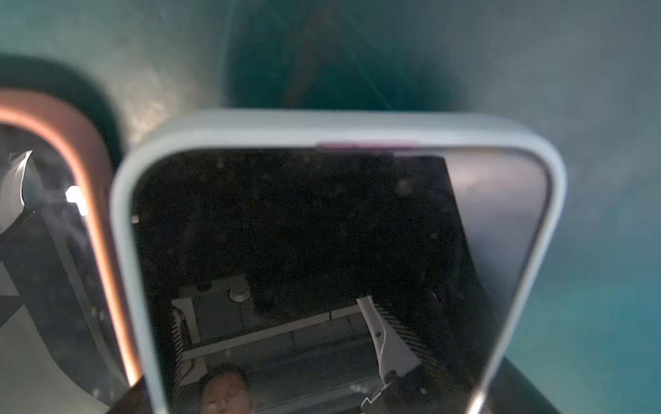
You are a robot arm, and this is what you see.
The camera is separated from pixel (376,16) by 2.6 inches.
Looking through the camera, pixel (658,322) is about 4.6 inches away.
The distance from the camera to pixel (469,25) comes out to 2.7 inches.
From pixel (104,166) to pixel (469,25) it is 3.1 inches.
The estimated depth of pixel (142,354) from the camera is 2.7 inches.
As the crow flies, pixel (376,16) to pixel (142,354) is 3.0 inches.
